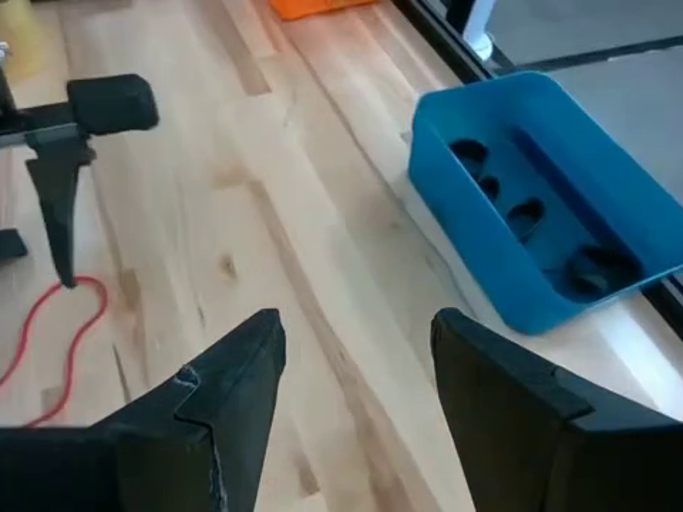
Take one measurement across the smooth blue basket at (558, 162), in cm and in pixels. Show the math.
Physical span ≈ 13.7 cm
Edge pixels: (455, 246), (615, 143)
Span in the image = √((615 − 455)² + (246 − 143)²) = 190 px
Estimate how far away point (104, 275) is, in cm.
31.0
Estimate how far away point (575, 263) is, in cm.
33.8
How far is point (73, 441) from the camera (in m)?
0.034
